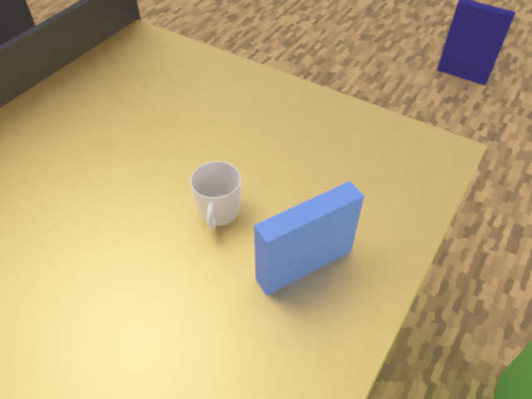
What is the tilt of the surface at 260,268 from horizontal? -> 90°
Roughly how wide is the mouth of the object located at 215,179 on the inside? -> 0.08 metres
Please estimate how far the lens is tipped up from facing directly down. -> 41°
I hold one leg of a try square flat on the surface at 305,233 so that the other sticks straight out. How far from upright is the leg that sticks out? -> 90°
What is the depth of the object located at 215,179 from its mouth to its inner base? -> 0.08 metres
